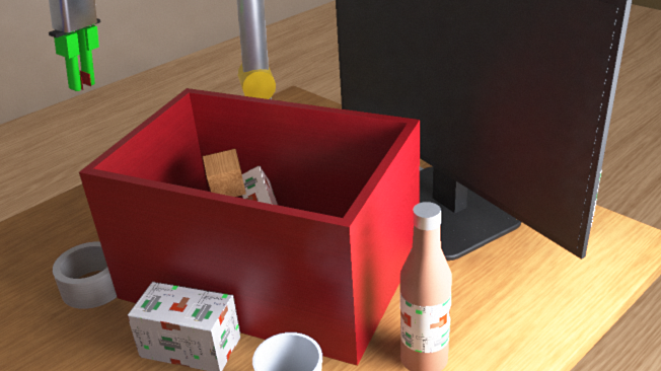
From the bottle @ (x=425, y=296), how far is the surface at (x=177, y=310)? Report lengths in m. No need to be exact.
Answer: 0.32
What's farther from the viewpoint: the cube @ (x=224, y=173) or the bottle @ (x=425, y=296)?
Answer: cube
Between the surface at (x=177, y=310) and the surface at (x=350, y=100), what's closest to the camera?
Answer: surface at (x=177, y=310)
